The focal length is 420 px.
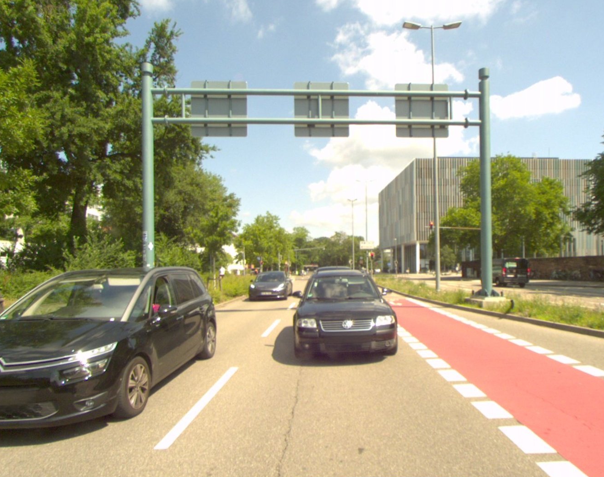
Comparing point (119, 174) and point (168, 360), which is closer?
point (168, 360)

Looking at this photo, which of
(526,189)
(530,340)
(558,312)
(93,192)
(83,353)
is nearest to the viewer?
(83,353)

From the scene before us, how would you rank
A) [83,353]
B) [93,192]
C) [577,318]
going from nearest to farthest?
[83,353], [577,318], [93,192]

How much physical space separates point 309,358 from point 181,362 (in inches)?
72.4

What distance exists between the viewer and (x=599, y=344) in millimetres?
7426

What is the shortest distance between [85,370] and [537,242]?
59374mm

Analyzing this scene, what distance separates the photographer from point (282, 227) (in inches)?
3120

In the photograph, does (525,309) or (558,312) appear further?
(525,309)

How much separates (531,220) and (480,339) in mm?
54766

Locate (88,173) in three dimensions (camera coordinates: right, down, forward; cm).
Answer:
(-1099, -327, 2245)

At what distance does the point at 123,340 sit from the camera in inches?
175

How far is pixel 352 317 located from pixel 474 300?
870 centimetres

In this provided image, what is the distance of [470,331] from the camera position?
375 inches

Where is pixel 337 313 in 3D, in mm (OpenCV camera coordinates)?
(557, 1168, 6261)

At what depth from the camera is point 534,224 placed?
50.1 m

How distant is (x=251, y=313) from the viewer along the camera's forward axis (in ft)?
50.8

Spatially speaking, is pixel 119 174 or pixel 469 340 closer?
pixel 469 340

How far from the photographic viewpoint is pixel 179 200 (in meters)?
35.0

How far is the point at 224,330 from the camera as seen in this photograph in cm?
1120

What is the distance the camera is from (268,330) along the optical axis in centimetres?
1114

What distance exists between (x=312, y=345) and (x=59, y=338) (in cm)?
333

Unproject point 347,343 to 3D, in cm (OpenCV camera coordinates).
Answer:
(69, 157, 603)

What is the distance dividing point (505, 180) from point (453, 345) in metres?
48.7
